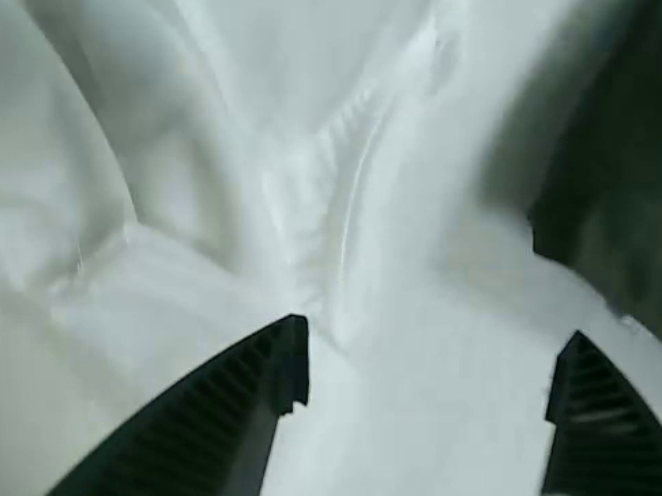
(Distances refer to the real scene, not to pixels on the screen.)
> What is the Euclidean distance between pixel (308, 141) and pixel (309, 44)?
The estimated distance from pixel (309, 44) to pixel (308, 141) is 3.9 cm.
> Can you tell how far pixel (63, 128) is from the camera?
Pixel (63, 128) has a depth from the camera of 22.7 cm.
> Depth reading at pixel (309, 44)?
Looking through the camera, pixel (309, 44) is about 24.9 cm away.
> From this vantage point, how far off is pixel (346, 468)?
Relative to the camera, pixel (346, 468) sits at a depth of 24.5 cm.
